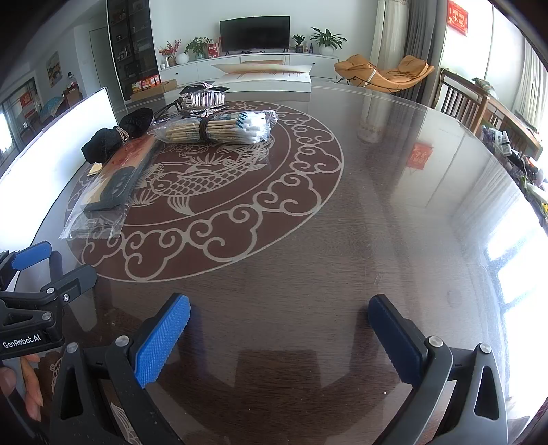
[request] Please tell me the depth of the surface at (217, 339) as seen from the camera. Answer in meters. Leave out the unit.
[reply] 0.104
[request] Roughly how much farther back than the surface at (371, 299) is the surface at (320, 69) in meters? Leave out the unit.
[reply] 1.893
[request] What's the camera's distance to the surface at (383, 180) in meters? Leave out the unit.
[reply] 0.184
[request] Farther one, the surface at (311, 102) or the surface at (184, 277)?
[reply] surface at (311, 102)
